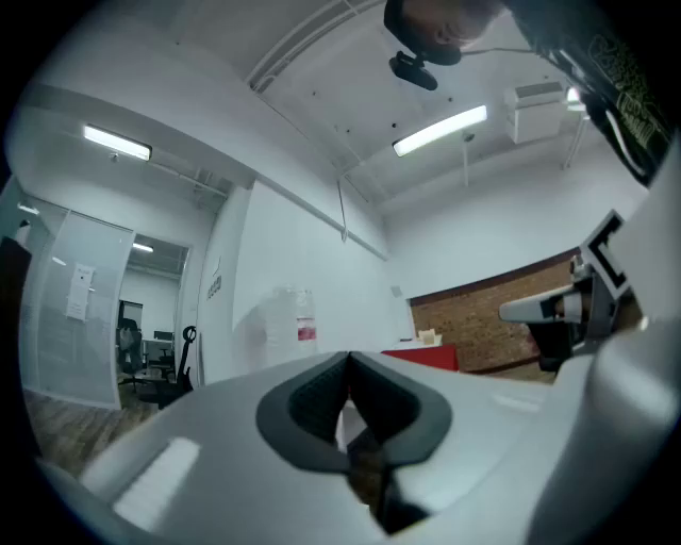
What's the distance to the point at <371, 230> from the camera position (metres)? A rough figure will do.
The depth is 2.4 metres.
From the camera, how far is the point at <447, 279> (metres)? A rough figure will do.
I'd say 2.2 metres.
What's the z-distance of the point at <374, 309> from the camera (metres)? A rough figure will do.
It's roughly 1.8 metres from the lens.
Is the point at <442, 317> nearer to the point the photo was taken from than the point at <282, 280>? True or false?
false
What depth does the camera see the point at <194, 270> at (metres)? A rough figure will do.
Depth: 1.9 metres.
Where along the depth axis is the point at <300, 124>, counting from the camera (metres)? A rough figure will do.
1.5 metres or so.
